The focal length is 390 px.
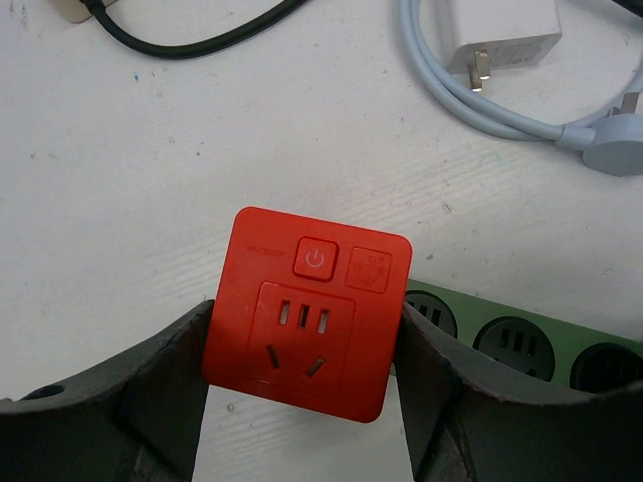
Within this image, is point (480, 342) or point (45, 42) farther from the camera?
point (45, 42)

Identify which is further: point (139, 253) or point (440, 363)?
point (139, 253)

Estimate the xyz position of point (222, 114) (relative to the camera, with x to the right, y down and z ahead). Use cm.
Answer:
(-6.2, -7.6, 22.9)

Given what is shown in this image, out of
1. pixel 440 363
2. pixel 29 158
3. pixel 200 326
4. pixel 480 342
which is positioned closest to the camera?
pixel 440 363

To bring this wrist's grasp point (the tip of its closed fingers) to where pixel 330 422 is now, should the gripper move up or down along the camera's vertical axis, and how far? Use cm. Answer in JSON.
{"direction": "down", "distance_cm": 6.9}

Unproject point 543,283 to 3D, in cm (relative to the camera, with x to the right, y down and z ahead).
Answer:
(11.5, 2.1, 20.8)

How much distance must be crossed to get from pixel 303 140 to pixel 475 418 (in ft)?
0.608

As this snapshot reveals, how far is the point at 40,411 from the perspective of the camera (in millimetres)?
56

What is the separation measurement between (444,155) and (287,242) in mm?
134

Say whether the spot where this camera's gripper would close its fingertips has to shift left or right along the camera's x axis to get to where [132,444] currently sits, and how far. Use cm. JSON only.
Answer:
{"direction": "left", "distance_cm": 3.0}

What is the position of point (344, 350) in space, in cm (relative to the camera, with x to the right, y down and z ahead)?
(0.5, 3.2, 11.8)

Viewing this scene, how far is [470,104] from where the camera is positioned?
214 mm

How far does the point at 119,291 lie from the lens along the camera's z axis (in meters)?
0.219

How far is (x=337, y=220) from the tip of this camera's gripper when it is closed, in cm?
8.0

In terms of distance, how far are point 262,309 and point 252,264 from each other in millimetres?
14

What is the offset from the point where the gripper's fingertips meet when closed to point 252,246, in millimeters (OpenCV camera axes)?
(-15, -24, -25)

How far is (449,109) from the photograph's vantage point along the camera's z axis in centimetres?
21.8

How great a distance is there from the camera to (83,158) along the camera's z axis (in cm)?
23.0

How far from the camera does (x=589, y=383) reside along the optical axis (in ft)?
0.550

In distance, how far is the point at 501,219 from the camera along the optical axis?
0.214 metres

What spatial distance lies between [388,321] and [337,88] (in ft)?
0.519

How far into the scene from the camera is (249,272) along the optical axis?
122 millimetres

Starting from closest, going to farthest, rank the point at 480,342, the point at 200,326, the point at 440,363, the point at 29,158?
the point at 440,363 < the point at 200,326 < the point at 480,342 < the point at 29,158

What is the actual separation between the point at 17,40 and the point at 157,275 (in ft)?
0.576

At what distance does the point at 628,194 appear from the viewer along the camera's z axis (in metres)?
0.211

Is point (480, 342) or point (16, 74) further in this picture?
point (16, 74)

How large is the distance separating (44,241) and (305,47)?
7.50 inches
